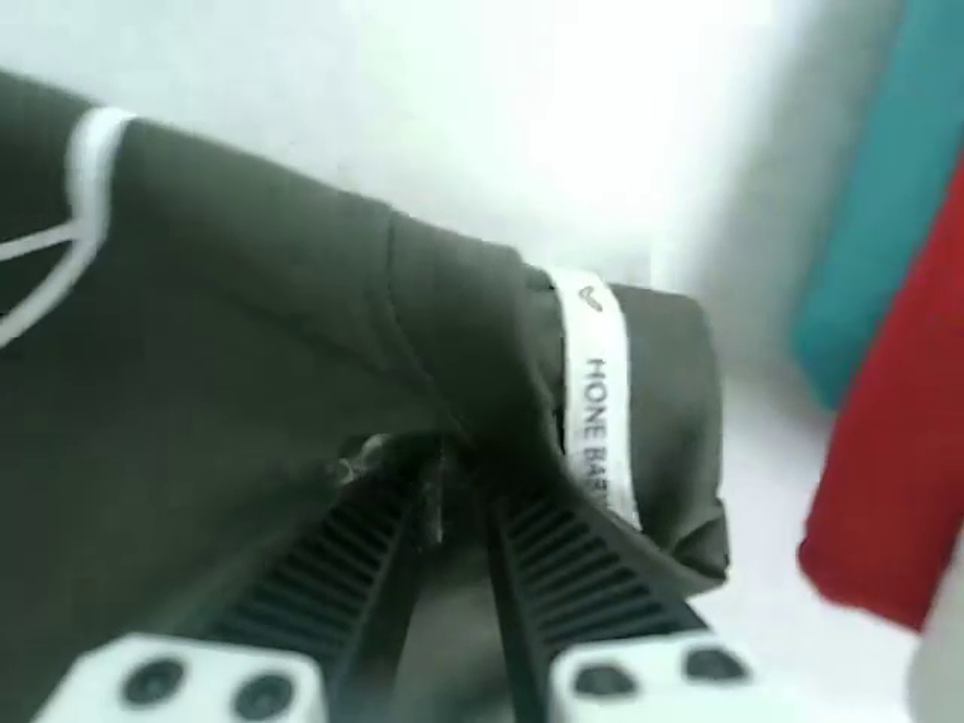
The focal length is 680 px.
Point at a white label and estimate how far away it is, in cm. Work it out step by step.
Position in the image: (591, 398)
Edge pixels: (565, 402), (630, 395)
Size in the image = √((630 − 565)² + (402 − 395)²) = 65 px
Actual size ≈ 1.1 cm
Distance = focal length × actual size ÷ size in the image = 680 × 1.1 ÷ 65 = 11.5 cm
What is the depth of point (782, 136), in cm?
11.6
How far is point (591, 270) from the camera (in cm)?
12.2
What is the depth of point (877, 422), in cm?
9.2
